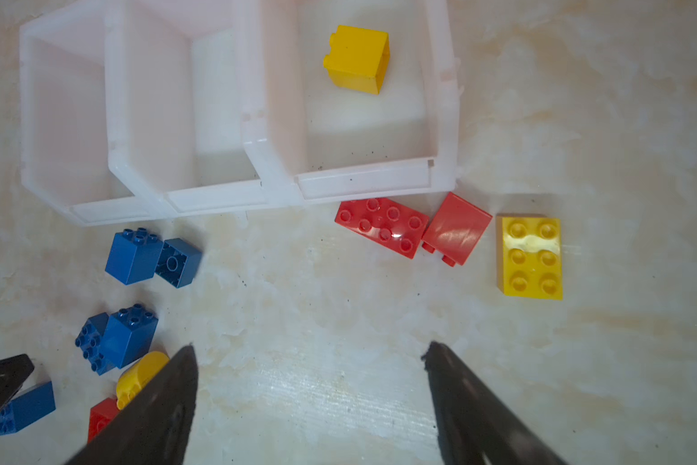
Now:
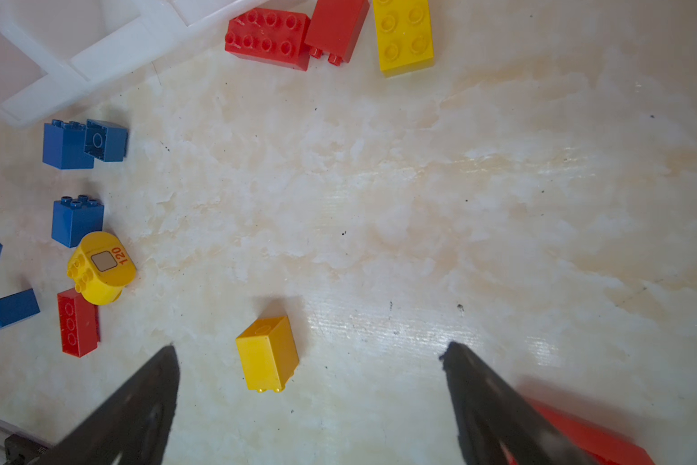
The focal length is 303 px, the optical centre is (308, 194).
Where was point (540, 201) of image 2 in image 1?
[654, 455]
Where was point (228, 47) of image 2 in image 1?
[340, 222]
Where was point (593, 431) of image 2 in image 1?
out of view
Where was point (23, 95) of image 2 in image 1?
[102, 206]
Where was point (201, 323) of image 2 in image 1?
out of view
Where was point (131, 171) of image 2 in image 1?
[198, 293]
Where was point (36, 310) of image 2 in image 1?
[52, 407]
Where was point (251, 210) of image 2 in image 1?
[332, 373]
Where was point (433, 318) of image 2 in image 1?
out of view
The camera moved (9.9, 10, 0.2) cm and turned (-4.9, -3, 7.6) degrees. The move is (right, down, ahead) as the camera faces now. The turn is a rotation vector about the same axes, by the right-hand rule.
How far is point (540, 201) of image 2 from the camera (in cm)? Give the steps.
Same point in image 1: (654, 455)
Lens distortion: small, but non-square pixels can throw off triangulation
Depth by eye ≈ 18.3 cm
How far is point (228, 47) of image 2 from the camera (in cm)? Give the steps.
Same point in image 1: (340, 222)
Lens distortion: small, but non-square pixels can throw off triangulation
Depth by eye ≈ 23.4 cm
